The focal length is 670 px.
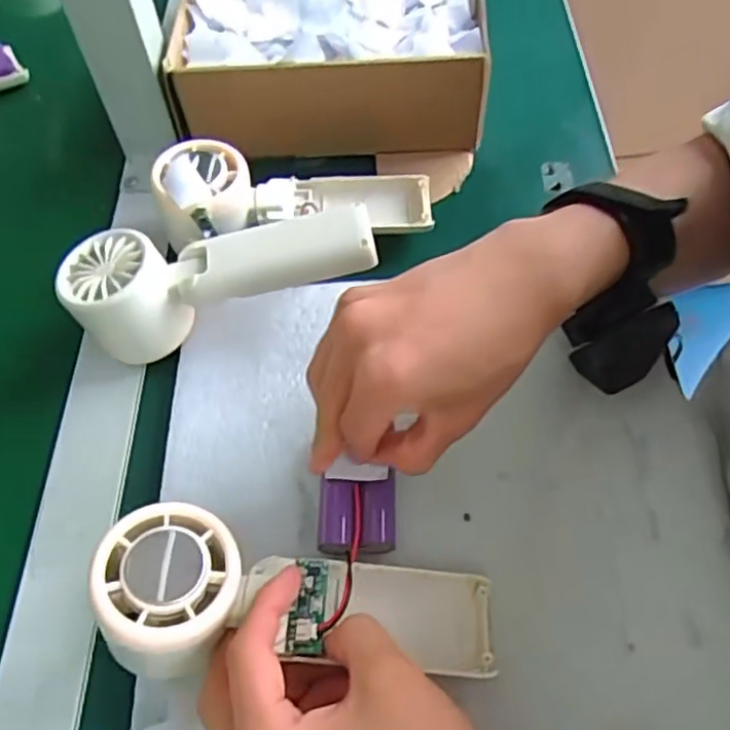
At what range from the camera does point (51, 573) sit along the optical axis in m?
0.322

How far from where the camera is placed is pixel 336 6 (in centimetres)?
44.4

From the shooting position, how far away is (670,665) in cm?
28.1

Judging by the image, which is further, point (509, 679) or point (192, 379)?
point (192, 379)

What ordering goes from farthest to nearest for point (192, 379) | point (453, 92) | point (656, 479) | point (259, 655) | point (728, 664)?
point (453, 92) > point (192, 379) > point (656, 479) > point (728, 664) > point (259, 655)

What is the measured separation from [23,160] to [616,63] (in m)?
0.749

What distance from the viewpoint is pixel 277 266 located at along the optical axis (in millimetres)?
349

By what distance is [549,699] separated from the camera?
27.8 cm

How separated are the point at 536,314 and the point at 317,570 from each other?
14.2 cm

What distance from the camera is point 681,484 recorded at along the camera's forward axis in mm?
316

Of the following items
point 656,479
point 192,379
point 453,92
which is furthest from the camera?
point 453,92

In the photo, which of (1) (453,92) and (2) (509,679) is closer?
(2) (509,679)

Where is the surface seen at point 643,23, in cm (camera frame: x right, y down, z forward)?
(35.9, -44.1, 86.6)

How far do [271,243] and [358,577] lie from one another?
0.176 m

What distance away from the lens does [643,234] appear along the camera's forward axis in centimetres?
31.0

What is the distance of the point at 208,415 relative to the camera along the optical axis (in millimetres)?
352

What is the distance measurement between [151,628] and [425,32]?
0.372 m

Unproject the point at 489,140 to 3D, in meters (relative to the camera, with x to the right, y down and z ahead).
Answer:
(0.086, -0.154, 0.460)

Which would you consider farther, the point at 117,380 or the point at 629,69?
the point at 629,69

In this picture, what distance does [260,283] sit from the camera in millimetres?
349

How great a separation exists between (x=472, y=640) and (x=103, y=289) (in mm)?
243

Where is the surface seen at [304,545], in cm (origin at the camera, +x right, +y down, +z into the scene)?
(-2.9, 8.7, 32.2)

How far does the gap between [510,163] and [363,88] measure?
11.3 centimetres
